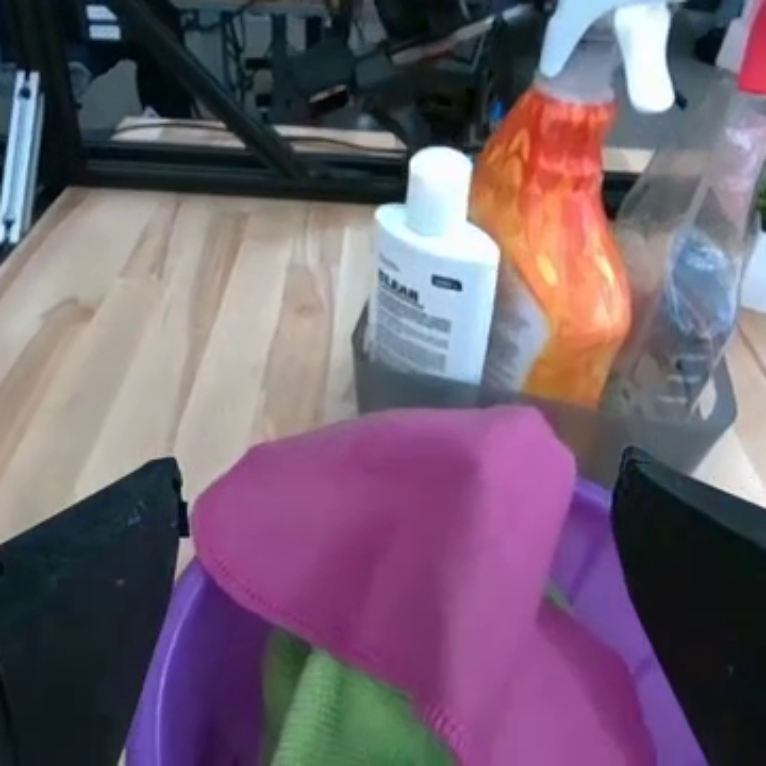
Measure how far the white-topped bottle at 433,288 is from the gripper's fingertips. around 23.2 centimetres
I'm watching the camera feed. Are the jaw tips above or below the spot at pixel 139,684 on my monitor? above
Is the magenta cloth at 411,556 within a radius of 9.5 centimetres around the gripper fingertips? yes
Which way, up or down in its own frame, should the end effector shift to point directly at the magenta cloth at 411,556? down
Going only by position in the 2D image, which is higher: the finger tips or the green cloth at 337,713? the finger tips
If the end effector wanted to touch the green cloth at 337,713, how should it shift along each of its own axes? 1.2 centimetres left; 8.3 centimetres down; 3.6 centimetres forward
